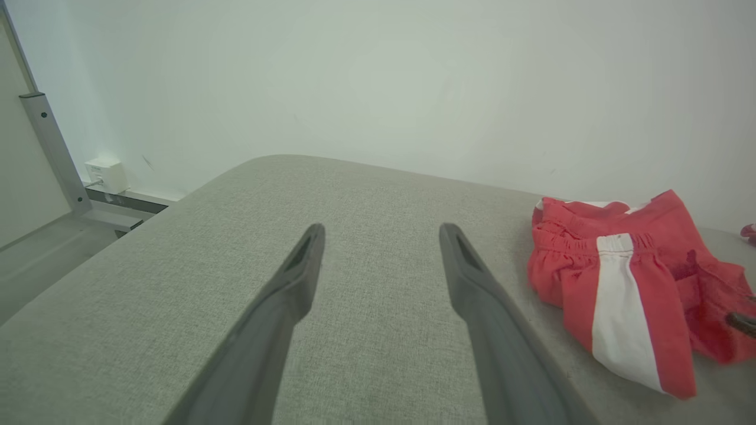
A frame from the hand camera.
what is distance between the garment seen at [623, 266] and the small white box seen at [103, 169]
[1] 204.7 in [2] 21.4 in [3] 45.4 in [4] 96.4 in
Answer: 3
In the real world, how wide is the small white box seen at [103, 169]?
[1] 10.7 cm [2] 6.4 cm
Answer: 1
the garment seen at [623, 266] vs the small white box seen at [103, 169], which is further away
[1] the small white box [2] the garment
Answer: 1
